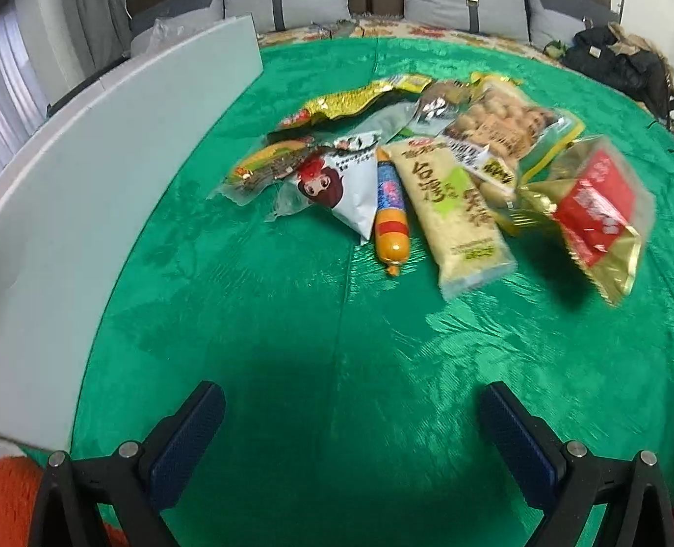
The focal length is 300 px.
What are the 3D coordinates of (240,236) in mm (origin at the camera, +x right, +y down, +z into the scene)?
(-56, -22, 169)

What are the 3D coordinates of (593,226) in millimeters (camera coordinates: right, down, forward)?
(116, -24, 100)

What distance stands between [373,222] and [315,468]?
0.118 meters

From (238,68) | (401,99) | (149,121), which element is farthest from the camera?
(238,68)

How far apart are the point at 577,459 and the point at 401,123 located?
22.2 centimetres

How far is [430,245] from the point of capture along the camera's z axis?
5.48 inches

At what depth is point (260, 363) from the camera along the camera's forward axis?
0.124 metres

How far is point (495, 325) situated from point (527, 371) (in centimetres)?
2.6

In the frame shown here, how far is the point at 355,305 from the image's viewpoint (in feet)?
0.444

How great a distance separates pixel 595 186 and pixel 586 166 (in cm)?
1.5

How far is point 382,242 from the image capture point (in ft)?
0.457

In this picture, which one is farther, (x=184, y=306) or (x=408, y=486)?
(x=184, y=306)

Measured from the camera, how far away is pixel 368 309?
0.133m

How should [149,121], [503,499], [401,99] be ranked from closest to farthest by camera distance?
1. [503,499]
2. [149,121]
3. [401,99]

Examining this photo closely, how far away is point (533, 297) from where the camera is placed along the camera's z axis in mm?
127

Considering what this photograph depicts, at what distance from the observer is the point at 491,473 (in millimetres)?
87

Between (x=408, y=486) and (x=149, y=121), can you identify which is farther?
(x=149, y=121)

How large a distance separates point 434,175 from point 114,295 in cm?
20.6

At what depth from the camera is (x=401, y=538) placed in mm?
77

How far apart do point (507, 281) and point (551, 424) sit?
73 mm

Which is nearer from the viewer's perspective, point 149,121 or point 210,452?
point 210,452

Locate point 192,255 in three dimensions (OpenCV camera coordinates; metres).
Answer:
(-0.086, -0.012, 0.165)

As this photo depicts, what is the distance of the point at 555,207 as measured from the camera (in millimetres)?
110
